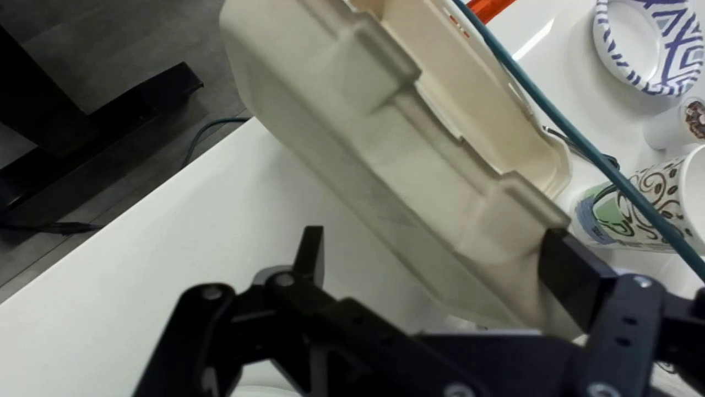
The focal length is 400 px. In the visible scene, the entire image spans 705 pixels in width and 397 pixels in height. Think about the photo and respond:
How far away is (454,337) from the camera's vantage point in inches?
3.72

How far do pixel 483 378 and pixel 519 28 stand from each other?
42.0 centimetres

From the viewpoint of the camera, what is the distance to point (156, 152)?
1.096 m

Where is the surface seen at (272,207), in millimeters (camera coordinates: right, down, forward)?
(-63, 6, 308)

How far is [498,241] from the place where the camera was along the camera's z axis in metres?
0.158

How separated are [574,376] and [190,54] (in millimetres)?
1288

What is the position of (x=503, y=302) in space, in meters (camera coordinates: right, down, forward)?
(0.058, 0.040, 0.159)

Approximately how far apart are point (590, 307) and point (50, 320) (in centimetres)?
29.8

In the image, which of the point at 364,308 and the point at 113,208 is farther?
the point at 113,208

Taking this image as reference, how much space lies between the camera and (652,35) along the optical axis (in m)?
0.472

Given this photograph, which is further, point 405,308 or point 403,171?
point 405,308

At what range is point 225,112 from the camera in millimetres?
1169

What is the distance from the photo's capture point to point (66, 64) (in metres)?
1.066

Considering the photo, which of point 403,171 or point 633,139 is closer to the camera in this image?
point 403,171

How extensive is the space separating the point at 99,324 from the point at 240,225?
0.355ft

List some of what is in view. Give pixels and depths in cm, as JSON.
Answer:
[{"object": "desk", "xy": [220, 237], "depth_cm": 29.4}]

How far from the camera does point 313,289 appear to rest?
4.32 inches

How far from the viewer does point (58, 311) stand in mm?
257
